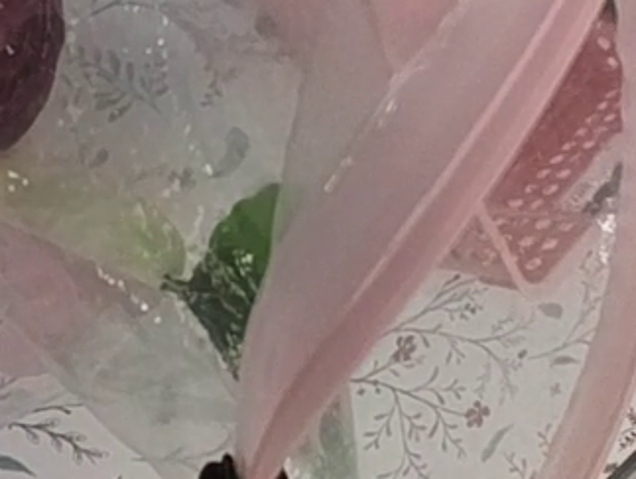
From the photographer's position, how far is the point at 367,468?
0.361 metres

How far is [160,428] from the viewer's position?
300mm

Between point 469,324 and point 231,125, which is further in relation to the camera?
point 469,324

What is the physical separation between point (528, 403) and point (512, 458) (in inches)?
1.44

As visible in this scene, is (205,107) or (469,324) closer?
(205,107)

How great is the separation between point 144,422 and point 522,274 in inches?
9.19

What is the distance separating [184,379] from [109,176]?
97mm

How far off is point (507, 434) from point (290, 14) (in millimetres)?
282

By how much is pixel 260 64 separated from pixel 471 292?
0.179 meters

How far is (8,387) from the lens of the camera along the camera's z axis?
26.5 centimetres

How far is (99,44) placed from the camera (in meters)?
0.278

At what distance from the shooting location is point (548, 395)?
41.6cm

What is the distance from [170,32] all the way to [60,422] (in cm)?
18.6

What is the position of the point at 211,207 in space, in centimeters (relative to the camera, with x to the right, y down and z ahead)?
(-4.8, -1.4, 29.9)

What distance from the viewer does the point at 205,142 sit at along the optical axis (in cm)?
29.9

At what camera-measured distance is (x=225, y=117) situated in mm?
302

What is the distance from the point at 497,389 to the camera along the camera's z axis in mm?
398

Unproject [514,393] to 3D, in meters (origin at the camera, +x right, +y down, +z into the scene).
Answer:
(0.123, 0.097, 0.404)

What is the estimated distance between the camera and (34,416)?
0.276 meters

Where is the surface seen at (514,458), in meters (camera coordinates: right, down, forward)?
(0.127, 0.141, 0.407)
